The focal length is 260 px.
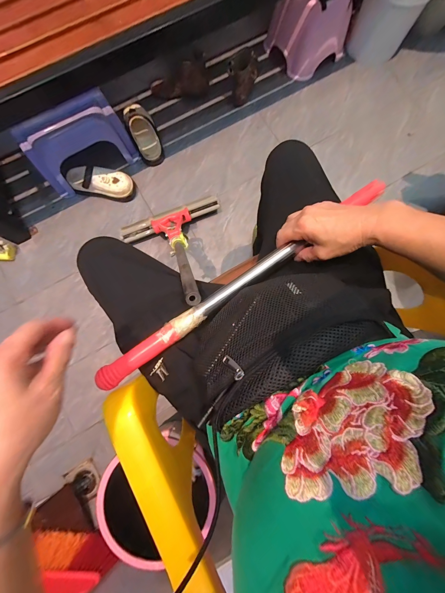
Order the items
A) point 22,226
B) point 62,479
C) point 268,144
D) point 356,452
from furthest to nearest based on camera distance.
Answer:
point 268,144, point 22,226, point 62,479, point 356,452

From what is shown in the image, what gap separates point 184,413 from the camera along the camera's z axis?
0.388 m

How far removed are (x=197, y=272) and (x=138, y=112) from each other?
2.298 ft

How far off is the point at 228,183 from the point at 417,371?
3.339 feet

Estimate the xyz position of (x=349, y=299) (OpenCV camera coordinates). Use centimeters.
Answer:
(16.0, 0.4, 32.4)

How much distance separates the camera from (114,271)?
0.406 m

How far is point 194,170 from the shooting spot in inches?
42.06

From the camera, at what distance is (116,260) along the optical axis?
42.2 centimetres

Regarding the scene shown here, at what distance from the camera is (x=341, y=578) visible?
0.136 meters

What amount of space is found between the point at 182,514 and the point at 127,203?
102.7 cm

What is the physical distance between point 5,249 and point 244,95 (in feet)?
3.710

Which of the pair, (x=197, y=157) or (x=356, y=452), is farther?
(x=197, y=157)

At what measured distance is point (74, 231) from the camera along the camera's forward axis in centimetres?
102.5

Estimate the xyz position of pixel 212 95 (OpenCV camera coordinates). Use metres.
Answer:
(-0.043, -0.889, 1.137)

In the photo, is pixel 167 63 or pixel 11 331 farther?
pixel 167 63

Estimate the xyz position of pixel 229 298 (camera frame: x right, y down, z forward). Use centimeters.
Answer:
(1.1, 0.2, 37.9)

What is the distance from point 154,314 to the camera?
39.4 cm

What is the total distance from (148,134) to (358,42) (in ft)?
3.486

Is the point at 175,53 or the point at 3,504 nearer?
the point at 3,504

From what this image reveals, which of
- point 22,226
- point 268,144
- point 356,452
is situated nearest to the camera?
point 356,452

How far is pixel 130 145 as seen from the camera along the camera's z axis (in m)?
1.016

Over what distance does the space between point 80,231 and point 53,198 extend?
0.217 m

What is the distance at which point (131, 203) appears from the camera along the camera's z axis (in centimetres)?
103.3
